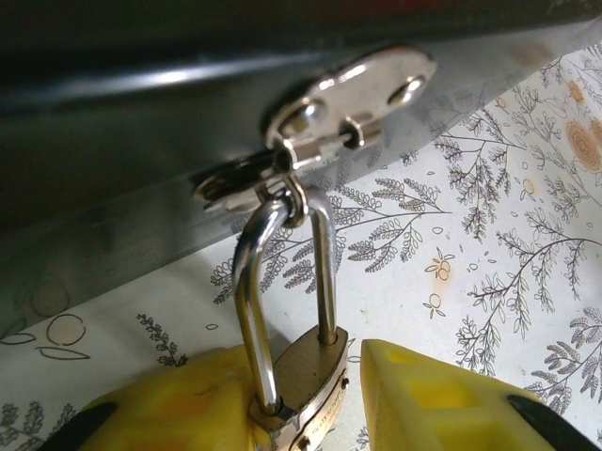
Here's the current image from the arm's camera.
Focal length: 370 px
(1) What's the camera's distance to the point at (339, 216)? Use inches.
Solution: about 5.2 in
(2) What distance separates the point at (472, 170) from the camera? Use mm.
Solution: about 181 mm
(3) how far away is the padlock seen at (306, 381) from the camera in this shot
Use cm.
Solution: about 8.1 cm
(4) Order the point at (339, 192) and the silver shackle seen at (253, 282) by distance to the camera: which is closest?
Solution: the silver shackle seen at (253, 282)
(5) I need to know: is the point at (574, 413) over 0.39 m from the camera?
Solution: no
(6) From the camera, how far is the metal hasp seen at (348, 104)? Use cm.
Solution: about 3.6 cm
